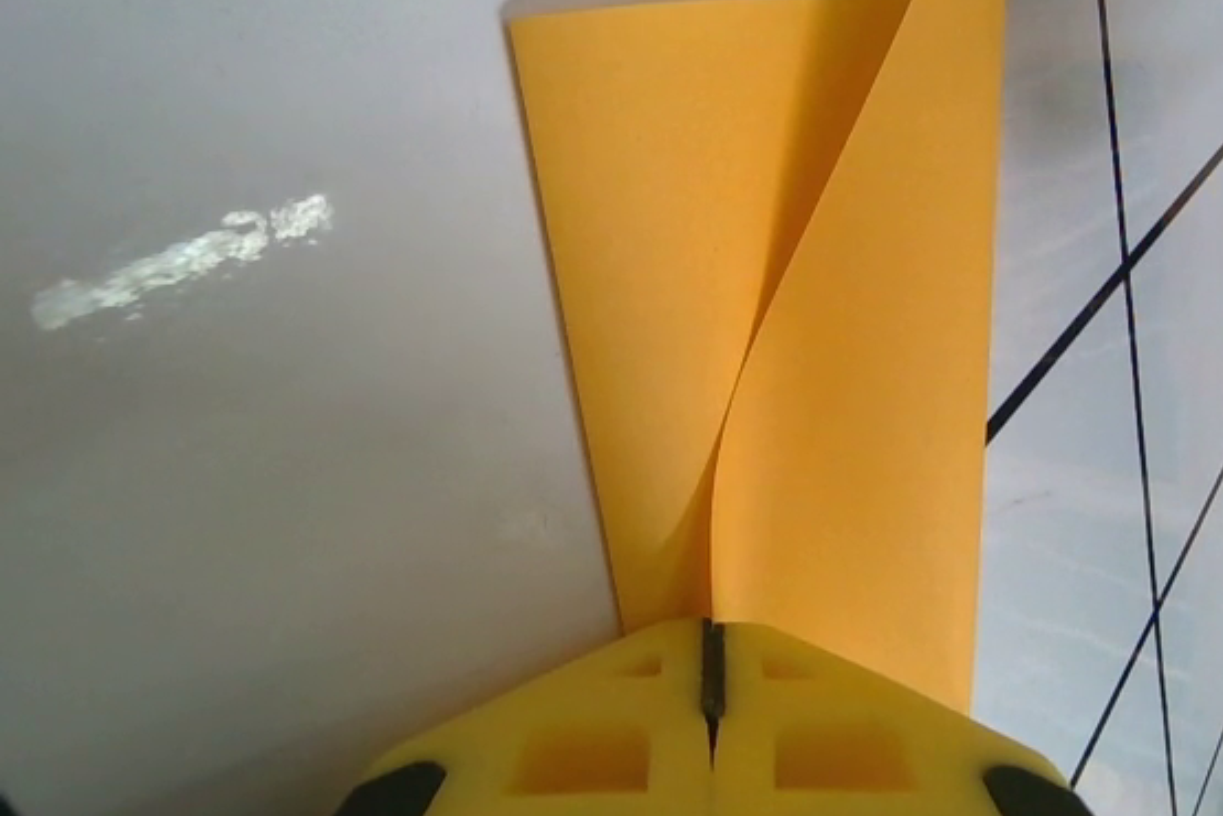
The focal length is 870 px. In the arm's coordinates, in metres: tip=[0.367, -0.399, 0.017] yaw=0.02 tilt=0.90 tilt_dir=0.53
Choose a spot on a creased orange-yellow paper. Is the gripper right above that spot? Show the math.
Creased orange-yellow paper: at (765, 168)
Spot straight below the gripper: (676, 652)
Error right in the picture ≈ 0.005 m
Error up in the picture ≈ 0.053 m
Picture right, in the arm's axes = (cos(yaw), sin(yaw)) = (cos(0.02), sin(0.02)) = (1.000, 0.020)
Picture up, in the arm's axes = (-sin(yaw), cos(yaw)) = (-0.020, 1.000)
Move = error right * picture right + error up * picture up = 0.005 * (1.000, 0.020) + 0.053 * (-0.020, 1.000) = (0.004, 0.053) m
New position = tip + move = (0.367, -0.399) + (0.004, 0.053) = (0.371, -0.346) m
Distance to move = sqrt(0.004^2 + 0.053^2) = 0.053 m
Lined up (within 0.02 m)? 0.053 >= 0.02, so no
